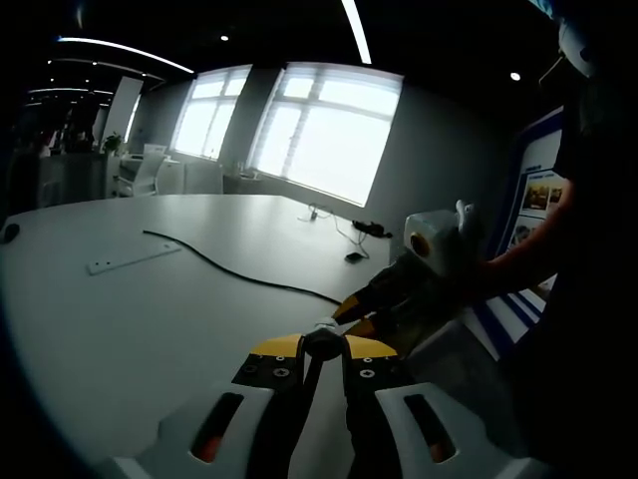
### Can you tell how far the surface at (371, 177) is from the camera?
Approx. 2.35 metres.

### Depth estimate for the surface at (375, 233), please.
Approx. 1.75 metres.

### In this picture, how far from the camera is the surface at (321, 105)?
Approx. 2.43 metres.

### farther from camera: the surface at (390, 116) than the surface at (153, 329)? True or false?
True.

### Has the surface at (328, 380) got more than 0.7 metres of space between it and the camera? True or false?
False.

### Depth to the surface at (410, 238), please.
Approx. 0.21 metres.

### Can you measure the surface at (371, 177) to the surface at (153, 329)?
Approx. 2.45 metres.

